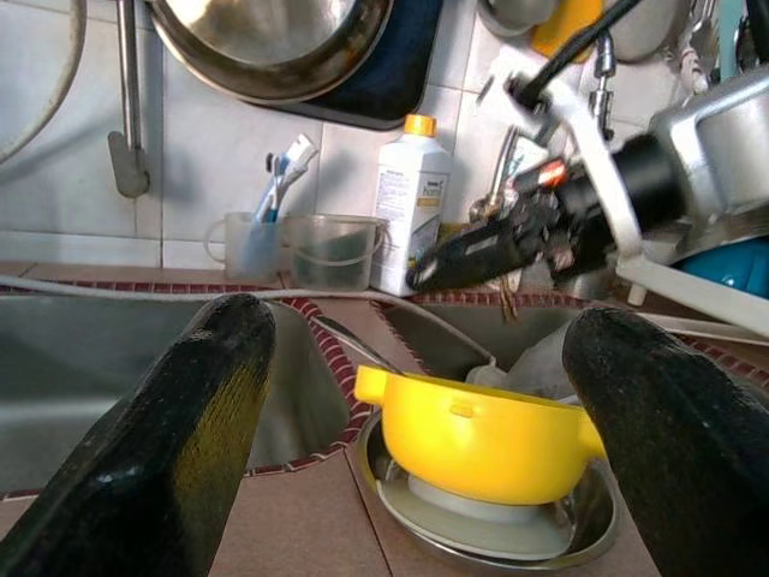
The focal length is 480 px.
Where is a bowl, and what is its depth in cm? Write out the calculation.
Position in the image: (493, 445)
Edges: (382, 423), (587, 464)
Apparent size = sqrt((587 - 382)**2 + (464 - 423)**2) = 209 px
Real size ~ 10.1 cm
Distance = focal length * real size / apparent size = 480 * 10.1 / 209 = 23.2 cm
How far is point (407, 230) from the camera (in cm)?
61.7
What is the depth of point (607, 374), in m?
0.088
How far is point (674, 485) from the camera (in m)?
0.068
